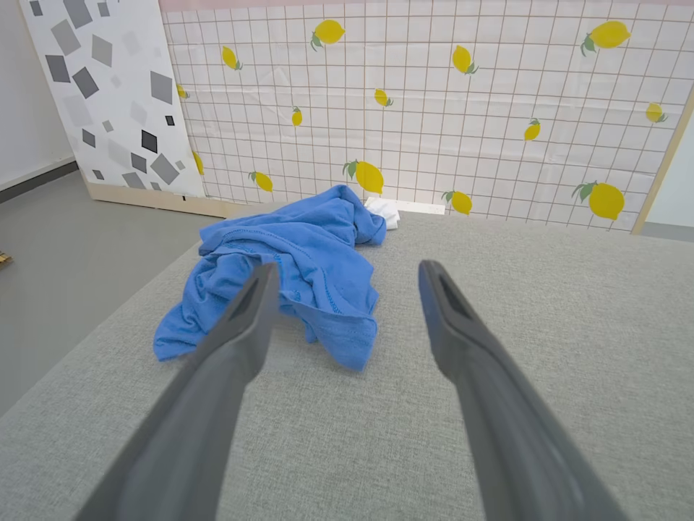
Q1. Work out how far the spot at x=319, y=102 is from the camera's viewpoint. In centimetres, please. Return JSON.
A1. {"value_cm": 90.1}

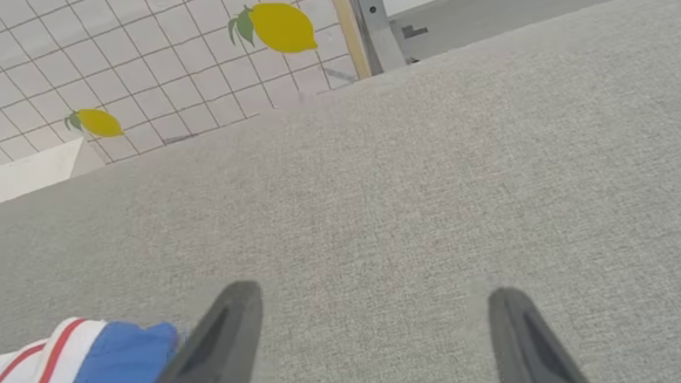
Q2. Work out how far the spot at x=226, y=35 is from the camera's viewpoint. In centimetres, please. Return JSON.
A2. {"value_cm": 87.9}

